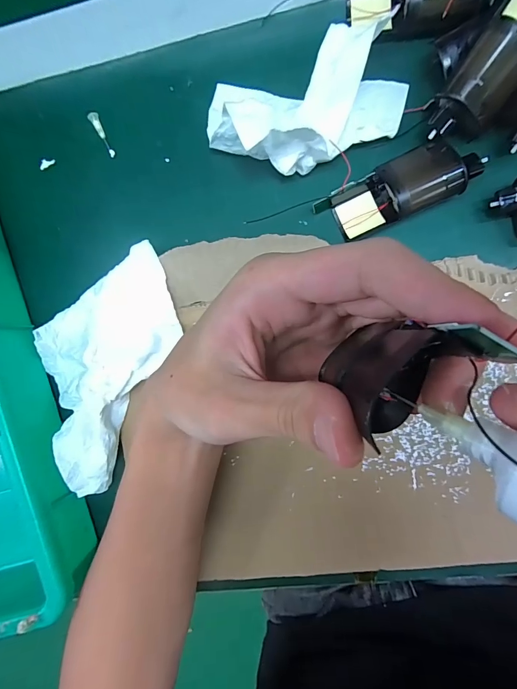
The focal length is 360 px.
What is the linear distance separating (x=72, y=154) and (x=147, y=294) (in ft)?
0.433

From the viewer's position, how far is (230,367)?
5.30 inches

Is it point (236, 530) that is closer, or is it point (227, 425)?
point (227, 425)

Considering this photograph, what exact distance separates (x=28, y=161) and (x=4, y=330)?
0.140m

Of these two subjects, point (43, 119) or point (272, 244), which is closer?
point (272, 244)

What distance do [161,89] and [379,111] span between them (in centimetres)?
15.6

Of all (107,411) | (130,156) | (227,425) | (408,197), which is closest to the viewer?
(227,425)

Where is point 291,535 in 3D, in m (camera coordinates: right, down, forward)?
(0.023, 0.132, 0.245)

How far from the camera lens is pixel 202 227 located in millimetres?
262

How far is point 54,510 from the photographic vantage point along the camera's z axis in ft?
0.746

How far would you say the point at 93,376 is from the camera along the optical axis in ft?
0.798

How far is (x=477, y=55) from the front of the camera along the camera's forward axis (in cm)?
19.6

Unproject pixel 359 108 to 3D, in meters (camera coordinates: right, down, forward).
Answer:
(0.066, -0.154, 0.231)

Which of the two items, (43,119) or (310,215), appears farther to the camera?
(43,119)

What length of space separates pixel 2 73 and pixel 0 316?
20.2 cm

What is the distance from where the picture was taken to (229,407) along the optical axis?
0.122 meters

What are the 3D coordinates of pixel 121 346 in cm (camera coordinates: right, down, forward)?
(-9.4, 0.2, 24.4)

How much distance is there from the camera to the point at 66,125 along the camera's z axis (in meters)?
0.271

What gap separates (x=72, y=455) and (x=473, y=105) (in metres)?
0.331

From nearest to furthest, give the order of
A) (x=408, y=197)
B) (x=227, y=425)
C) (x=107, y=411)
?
(x=227, y=425) < (x=408, y=197) < (x=107, y=411)

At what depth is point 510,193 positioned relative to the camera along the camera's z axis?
210mm

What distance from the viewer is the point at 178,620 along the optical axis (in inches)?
9.13
